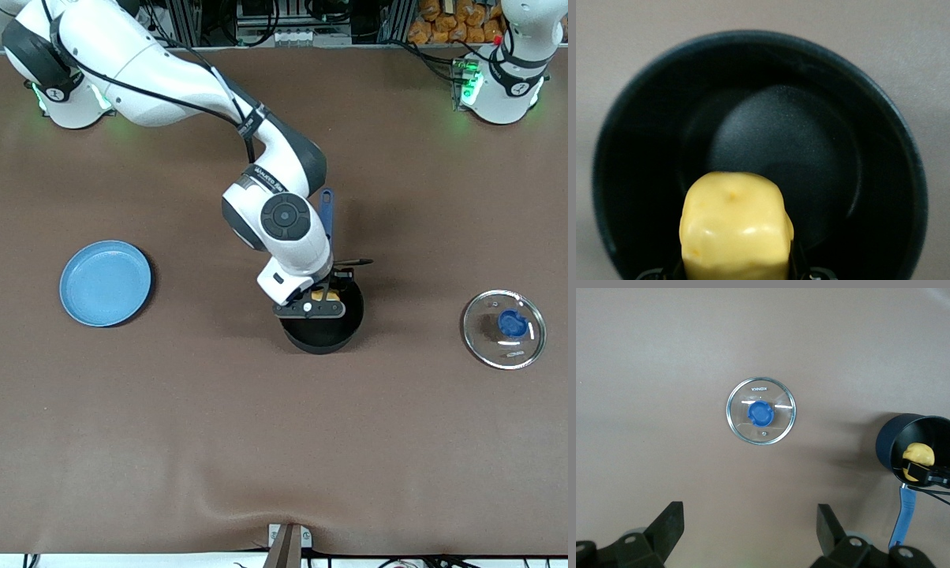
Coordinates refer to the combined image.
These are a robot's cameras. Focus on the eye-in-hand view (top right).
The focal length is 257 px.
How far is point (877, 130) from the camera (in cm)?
16.5
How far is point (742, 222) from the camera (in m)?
0.13
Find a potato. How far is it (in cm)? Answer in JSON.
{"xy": [736, 241], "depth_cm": 12.7}
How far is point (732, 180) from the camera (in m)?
0.14
